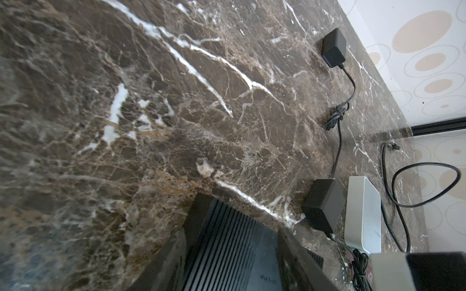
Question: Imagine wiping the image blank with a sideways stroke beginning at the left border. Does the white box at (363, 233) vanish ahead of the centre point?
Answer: no

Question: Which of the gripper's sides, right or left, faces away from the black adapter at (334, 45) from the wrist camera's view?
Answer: left

